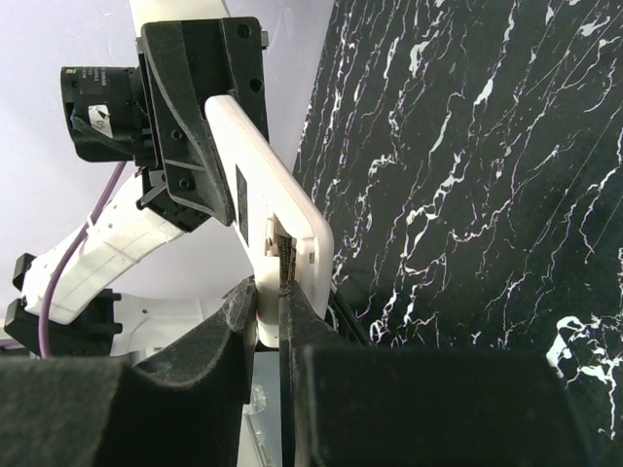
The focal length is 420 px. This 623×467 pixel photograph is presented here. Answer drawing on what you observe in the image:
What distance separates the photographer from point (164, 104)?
233mm

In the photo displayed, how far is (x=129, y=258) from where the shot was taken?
410 millimetres

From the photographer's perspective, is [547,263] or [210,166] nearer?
[210,166]

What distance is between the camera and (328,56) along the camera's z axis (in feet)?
2.34

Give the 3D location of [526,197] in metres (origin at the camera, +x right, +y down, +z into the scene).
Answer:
(0.192, -0.033, 0.387)

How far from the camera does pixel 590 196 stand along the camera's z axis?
33.8 centimetres

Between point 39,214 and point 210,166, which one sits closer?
point 210,166

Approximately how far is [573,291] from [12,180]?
2.584 feet

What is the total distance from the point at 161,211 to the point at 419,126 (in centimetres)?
31.9

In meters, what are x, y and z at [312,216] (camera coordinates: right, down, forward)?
(0.000, -0.006, 0.145)

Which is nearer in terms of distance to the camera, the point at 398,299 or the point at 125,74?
the point at 125,74

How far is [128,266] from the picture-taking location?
418mm

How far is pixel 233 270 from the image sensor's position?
950 millimetres

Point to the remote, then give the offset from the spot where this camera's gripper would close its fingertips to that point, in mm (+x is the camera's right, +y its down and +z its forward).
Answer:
[266,175], offset (-1, -41, 9)

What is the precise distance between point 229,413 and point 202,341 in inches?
0.92

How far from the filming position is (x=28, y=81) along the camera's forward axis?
0.60m

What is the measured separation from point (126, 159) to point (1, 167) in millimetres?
476

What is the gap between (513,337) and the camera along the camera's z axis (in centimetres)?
39.5
